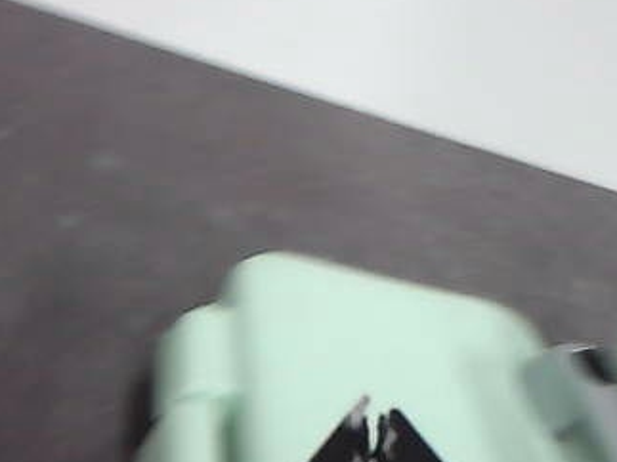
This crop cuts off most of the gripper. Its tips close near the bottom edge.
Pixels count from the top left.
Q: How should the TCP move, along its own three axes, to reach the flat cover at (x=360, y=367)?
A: Left by 7 mm, down by 108 mm, forward by 212 mm
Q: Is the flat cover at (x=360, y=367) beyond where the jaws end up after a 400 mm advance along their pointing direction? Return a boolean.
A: False
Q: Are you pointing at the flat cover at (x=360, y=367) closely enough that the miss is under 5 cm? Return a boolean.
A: False
